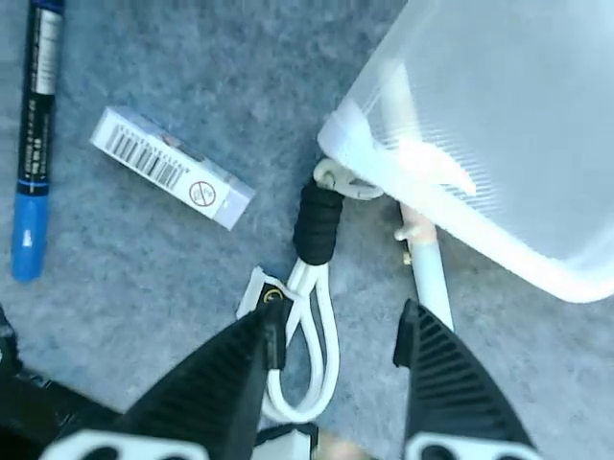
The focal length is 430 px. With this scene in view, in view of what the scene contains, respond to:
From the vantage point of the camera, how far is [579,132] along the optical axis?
165 millimetres

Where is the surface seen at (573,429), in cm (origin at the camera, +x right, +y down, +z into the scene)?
(12.7, 10.0, 21.5)

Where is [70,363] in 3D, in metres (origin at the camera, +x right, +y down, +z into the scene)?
(-0.119, 0.064, 0.208)

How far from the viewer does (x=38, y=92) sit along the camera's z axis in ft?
0.513

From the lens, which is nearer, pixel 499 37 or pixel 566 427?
pixel 499 37

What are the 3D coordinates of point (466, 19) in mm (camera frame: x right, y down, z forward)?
(52, -74, 152)

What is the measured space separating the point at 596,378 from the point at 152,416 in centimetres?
20.6

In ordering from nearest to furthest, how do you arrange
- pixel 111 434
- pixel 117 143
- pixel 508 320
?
pixel 111 434 < pixel 117 143 < pixel 508 320

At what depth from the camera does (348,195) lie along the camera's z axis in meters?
0.165

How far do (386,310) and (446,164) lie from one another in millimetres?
69

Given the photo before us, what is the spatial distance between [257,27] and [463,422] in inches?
5.49

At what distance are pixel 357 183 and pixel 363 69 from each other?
0.042 metres

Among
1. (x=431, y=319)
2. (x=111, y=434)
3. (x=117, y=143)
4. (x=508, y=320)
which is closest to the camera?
(x=111, y=434)

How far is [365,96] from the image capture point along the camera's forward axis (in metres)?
0.161

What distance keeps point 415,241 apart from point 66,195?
0.144 metres

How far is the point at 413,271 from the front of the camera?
18.7 centimetres

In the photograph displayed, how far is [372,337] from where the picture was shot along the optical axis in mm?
200

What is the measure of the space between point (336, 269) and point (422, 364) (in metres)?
0.092

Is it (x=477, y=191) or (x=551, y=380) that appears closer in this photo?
(x=477, y=191)

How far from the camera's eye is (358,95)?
16.1 centimetres

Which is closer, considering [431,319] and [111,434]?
[111,434]

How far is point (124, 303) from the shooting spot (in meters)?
0.196

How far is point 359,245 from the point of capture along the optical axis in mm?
184
